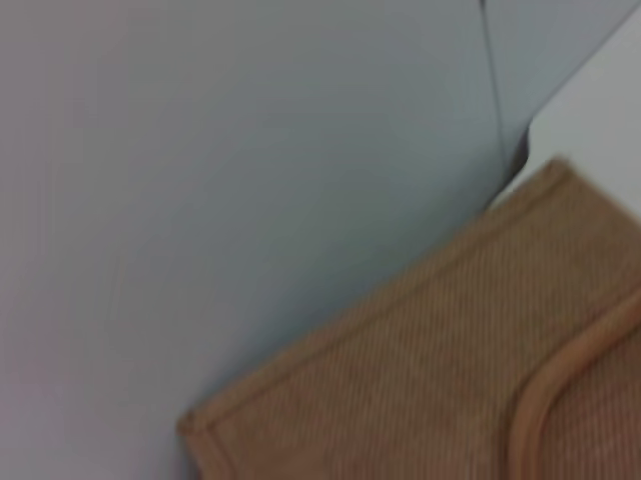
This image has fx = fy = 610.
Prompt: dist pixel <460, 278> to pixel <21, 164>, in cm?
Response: 20.2cm

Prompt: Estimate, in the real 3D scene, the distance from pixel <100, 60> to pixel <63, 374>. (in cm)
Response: 12.9cm

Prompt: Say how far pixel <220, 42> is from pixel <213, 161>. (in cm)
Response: 5.0cm

